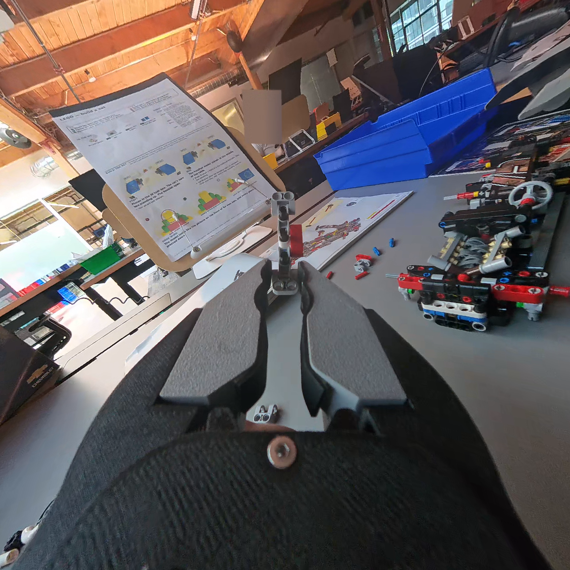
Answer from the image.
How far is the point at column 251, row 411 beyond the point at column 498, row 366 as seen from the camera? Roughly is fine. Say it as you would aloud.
Six centimetres

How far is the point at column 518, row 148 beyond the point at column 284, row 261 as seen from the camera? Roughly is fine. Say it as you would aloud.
Eight centimetres

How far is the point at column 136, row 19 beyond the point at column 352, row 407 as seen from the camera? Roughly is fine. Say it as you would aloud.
Three hundred ninety centimetres

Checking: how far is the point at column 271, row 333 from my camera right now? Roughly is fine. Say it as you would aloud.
Twenty-eight centimetres

